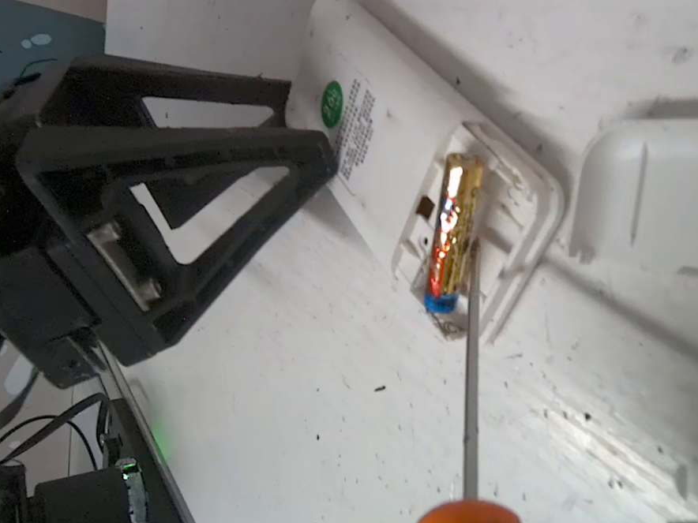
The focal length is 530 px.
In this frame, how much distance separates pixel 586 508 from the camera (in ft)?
0.40

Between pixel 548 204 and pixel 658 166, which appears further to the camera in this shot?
pixel 548 204

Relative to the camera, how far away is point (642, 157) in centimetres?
10.1

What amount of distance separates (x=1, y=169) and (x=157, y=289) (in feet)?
0.16

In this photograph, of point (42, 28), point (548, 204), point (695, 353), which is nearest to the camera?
point (695, 353)

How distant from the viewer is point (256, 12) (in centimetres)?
28.2

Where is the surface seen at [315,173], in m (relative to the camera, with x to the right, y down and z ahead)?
(-0.009, -0.027, 0.182)

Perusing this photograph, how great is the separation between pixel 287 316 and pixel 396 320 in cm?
8.2

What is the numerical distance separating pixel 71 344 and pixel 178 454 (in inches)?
9.49

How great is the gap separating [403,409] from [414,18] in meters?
0.12

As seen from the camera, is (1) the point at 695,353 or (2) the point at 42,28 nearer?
(1) the point at 695,353

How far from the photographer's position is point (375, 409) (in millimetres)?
196

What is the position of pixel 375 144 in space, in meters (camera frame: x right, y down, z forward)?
(0.010, -0.033, 0.165)

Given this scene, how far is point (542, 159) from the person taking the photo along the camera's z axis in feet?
0.43

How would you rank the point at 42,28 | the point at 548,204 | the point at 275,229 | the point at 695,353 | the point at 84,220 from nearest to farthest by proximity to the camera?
1. the point at 695,353
2. the point at 548,204
3. the point at 84,220
4. the point at 275,229
5. the point at 42,28

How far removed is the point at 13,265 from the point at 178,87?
0.279ft

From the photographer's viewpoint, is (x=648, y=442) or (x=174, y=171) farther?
(x=174, y=171)

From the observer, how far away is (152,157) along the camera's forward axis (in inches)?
6.55

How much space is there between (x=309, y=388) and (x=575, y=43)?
0.17 m

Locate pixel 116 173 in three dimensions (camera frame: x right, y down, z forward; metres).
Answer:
(-0.060, -0.022, 0.165)

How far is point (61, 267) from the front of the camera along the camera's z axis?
0.551ft

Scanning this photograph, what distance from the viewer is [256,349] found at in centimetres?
28.6

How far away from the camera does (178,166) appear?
170mm
